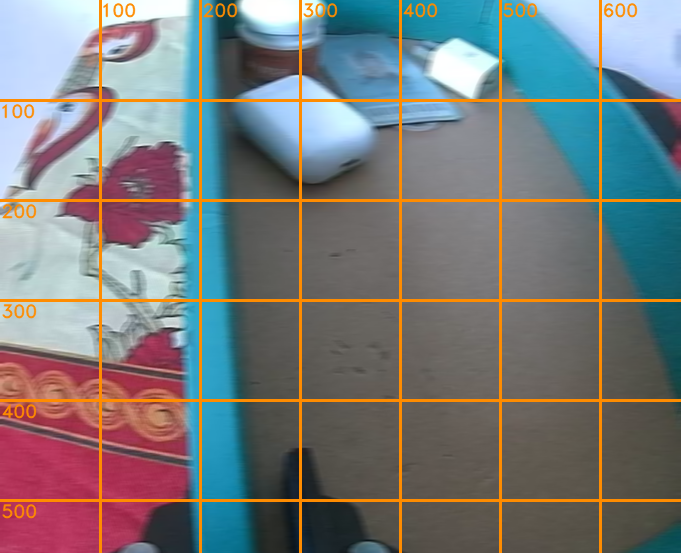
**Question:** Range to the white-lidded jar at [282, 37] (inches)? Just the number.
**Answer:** 8.6

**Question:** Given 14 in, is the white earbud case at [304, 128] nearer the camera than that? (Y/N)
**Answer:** Y.

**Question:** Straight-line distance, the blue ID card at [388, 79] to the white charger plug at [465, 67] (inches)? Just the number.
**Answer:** 1.9

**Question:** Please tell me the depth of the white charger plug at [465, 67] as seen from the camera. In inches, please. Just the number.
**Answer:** 10.1

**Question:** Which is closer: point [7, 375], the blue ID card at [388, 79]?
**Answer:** point [7, 375]

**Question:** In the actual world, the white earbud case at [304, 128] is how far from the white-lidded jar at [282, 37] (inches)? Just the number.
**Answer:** 2.5

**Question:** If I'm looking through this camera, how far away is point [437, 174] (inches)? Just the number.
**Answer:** 9.1

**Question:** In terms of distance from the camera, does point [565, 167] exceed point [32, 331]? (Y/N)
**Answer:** Y.

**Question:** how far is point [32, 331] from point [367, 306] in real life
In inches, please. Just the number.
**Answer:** 5.3

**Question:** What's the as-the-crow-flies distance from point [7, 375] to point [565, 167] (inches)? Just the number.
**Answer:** 11.8

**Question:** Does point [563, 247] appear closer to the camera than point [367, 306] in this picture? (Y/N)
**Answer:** N.

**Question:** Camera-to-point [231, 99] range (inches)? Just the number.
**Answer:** 9.2

